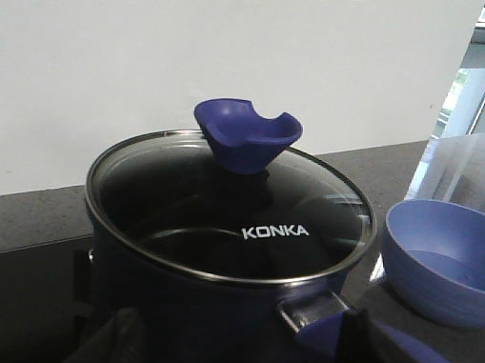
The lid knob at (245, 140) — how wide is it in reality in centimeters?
4.8cm

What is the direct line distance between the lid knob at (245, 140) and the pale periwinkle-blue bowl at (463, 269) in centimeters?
35.4cm

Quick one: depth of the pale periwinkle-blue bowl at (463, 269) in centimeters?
49.2cm

